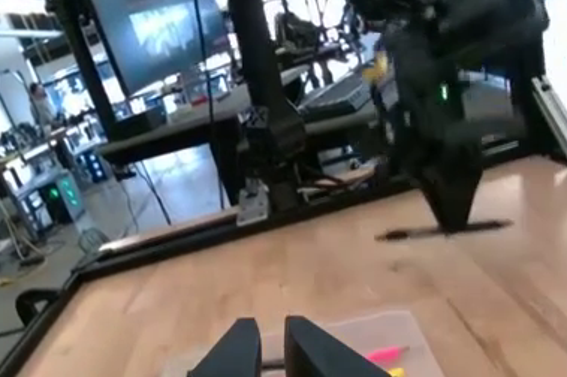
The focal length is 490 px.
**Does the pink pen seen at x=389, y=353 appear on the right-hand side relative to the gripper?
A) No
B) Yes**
B

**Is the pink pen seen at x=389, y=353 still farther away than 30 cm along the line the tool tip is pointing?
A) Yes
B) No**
B

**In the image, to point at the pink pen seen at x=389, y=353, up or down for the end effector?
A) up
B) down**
B

